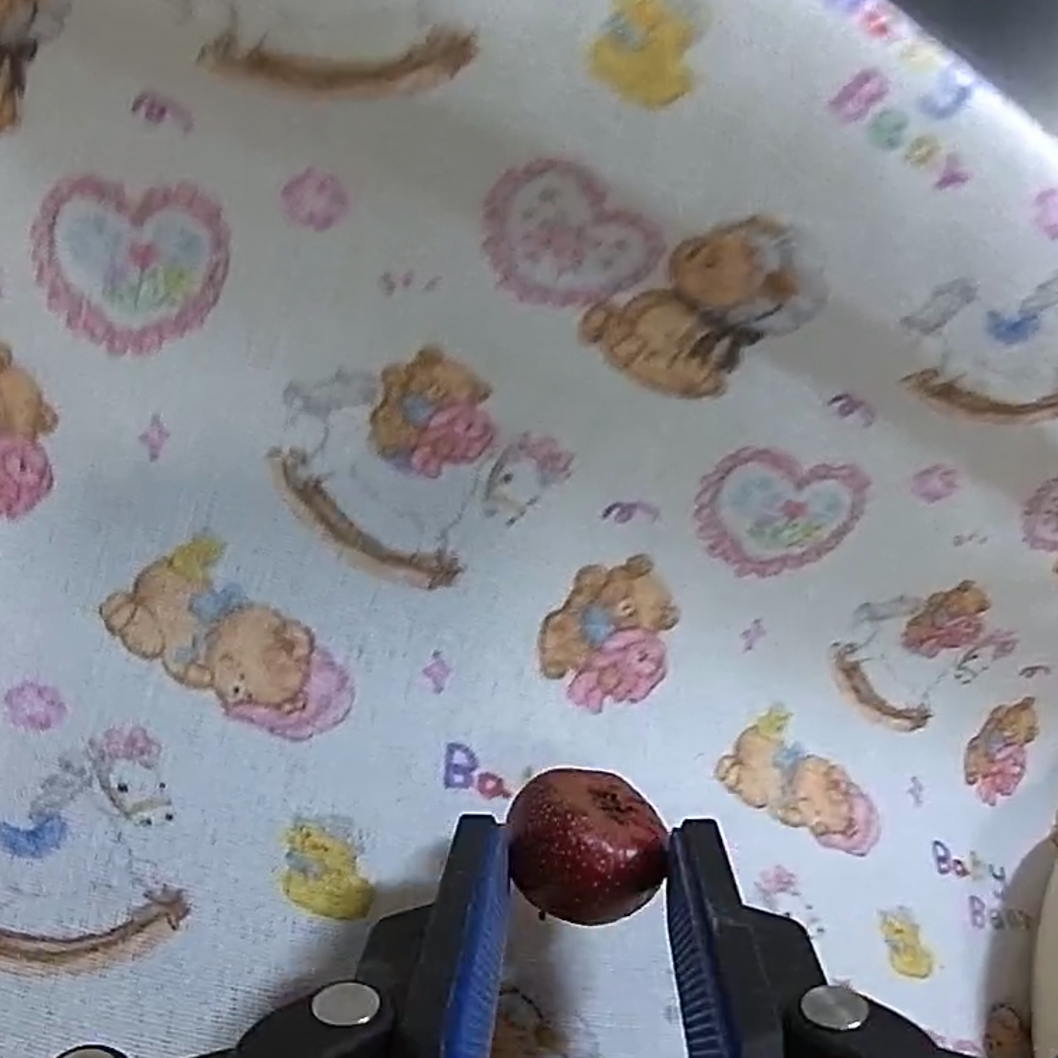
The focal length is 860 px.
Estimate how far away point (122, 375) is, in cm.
13.2
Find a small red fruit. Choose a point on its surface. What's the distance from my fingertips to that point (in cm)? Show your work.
Where the fingertips would meet: pixel (575, 844), depth ~ 13.1 cm
Small red fruit: pixel (590, 845), depth ~ 12.2 cm
Ahead = object depth - fingertip depth = 12.2 - 13.1 = -0.9 cm
Right of the fingertips ~ 0.2 cm
Down from the fingertips ~ -0.2 cm
Distance = sqrt(ahead**2 + right**2 + down**2) = sqrt((-0.9)**2 + 0.2**2 + (-0.2)**2) = 0.9 cm
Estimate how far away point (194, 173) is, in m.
0.11
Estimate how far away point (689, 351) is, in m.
0.14
